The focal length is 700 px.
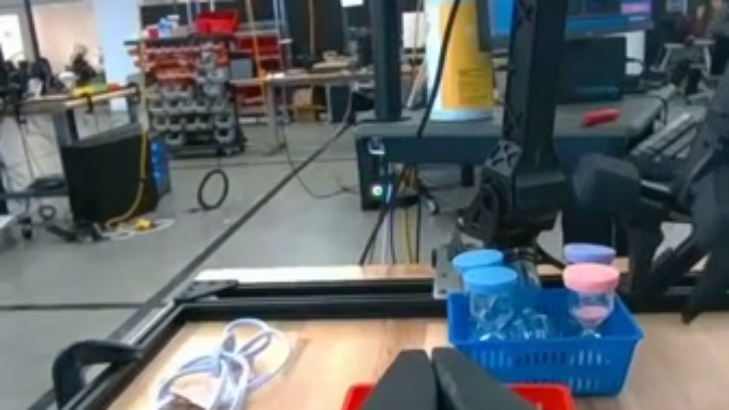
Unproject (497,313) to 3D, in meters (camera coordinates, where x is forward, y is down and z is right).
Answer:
(0.580, 0.091, 0.111)

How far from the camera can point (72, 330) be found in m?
2.855

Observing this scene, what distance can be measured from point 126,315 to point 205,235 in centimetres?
110.7

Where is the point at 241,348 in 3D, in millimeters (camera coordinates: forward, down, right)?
(644, 133, -114)

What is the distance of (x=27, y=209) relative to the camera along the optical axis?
4.333m

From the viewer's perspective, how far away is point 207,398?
0.573 metres

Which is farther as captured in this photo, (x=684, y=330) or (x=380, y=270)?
(x=380, y=270)

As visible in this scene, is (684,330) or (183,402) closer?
(183,402)

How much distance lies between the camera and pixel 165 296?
10.398 ft

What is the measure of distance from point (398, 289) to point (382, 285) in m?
0.020

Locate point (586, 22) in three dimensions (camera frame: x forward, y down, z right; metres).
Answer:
(1.258, -0.319, 0.391)

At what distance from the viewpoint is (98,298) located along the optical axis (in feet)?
10.482

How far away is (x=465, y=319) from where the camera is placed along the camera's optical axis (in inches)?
23.40

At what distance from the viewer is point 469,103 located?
108.9cm

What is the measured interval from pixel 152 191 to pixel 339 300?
4.057m

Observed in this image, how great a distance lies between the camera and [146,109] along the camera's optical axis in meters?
5.161

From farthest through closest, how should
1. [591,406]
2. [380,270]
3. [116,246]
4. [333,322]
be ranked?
[116,246] → [380,270] → [333,322] → [591,406]

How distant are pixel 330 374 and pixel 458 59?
1.956ft

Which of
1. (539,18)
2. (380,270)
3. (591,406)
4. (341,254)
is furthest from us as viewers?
(341,254)

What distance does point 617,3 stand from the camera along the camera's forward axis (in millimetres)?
1310

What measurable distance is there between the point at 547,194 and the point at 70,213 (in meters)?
4.207

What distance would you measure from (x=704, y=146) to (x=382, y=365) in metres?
0.325

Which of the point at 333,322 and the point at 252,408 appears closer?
the point at 252,408
